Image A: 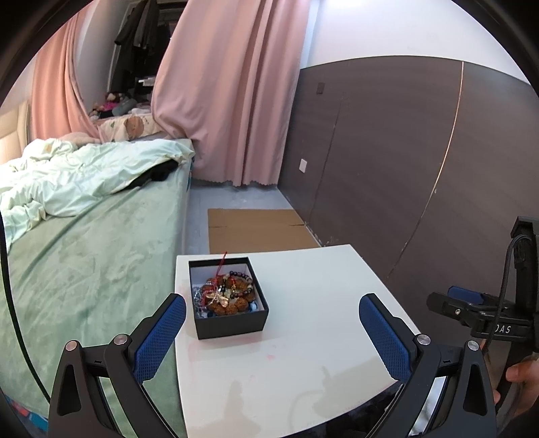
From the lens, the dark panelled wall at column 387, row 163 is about 76.5 cm away.
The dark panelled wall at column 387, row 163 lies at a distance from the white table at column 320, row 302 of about 72.5 cm.
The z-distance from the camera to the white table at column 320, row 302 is 36.9 cm.
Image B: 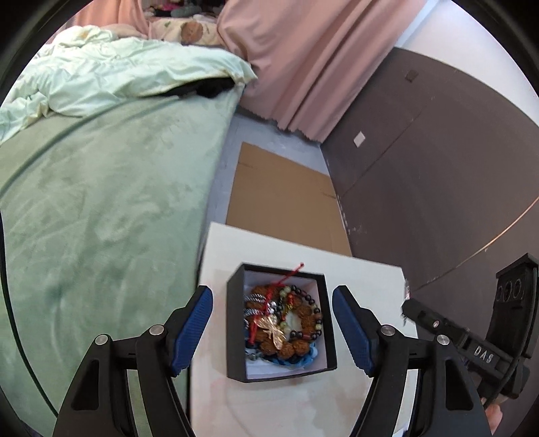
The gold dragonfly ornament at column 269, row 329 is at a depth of 20.1 cm.
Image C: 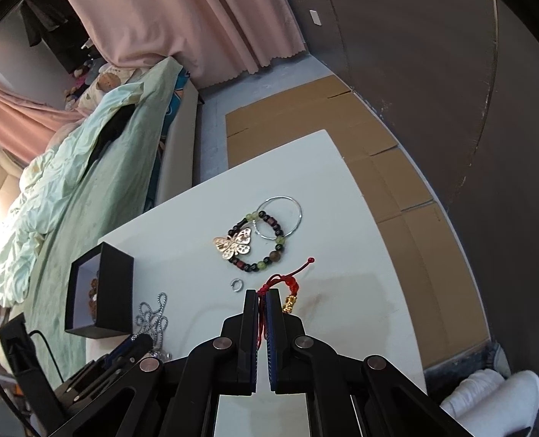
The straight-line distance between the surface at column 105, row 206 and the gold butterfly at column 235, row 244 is 40.0 cm.
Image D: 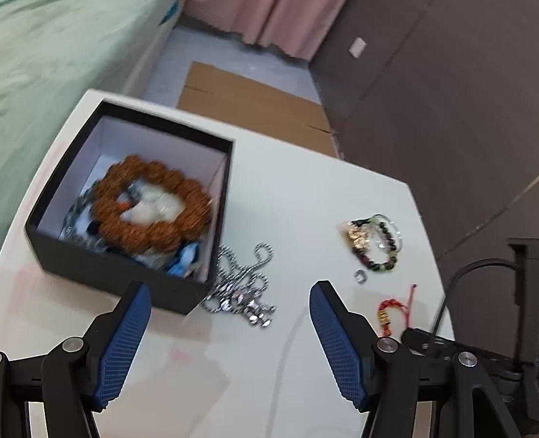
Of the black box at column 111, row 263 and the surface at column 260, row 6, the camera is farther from the surface at column 260, row 6.
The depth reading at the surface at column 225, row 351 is 18.3 cm.
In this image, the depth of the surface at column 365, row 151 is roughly 105.9 cm.
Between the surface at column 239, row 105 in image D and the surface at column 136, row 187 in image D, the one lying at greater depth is the surface at column 239, row 105 in image D.
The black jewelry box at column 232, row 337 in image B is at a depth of 18.9 cm.
